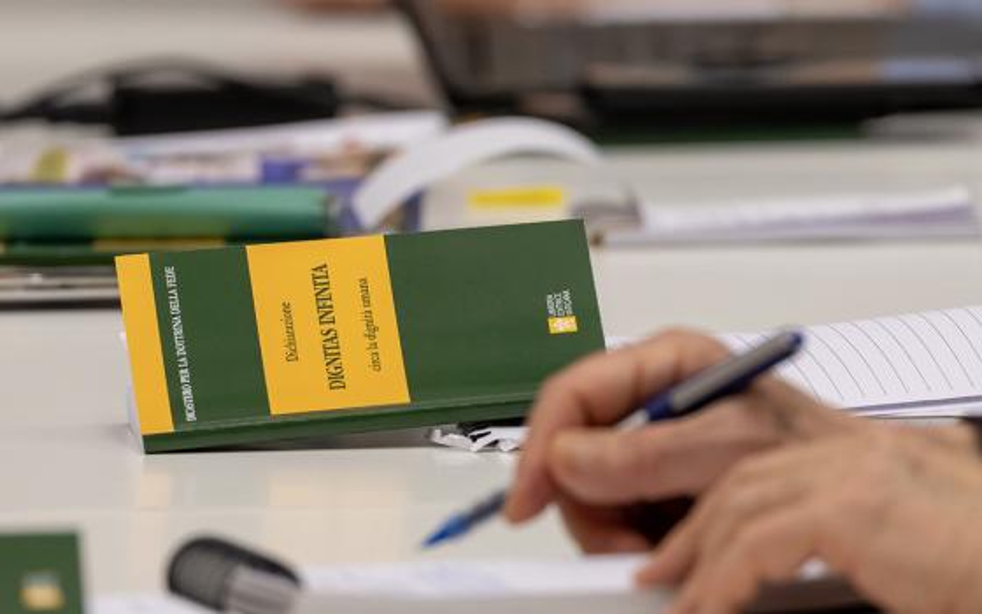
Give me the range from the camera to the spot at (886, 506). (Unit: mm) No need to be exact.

824 millimeters.

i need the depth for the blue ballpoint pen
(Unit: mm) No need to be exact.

896 millimeters.

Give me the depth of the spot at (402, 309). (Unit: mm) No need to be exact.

1100 millimeters.

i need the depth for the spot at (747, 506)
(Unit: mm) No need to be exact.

835 millimeters.

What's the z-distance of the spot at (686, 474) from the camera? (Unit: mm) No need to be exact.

897 millimeters.

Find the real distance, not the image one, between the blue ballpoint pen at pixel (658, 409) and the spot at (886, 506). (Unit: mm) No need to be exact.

98 millimeters.

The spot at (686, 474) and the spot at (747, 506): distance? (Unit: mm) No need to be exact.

64 millimeters.

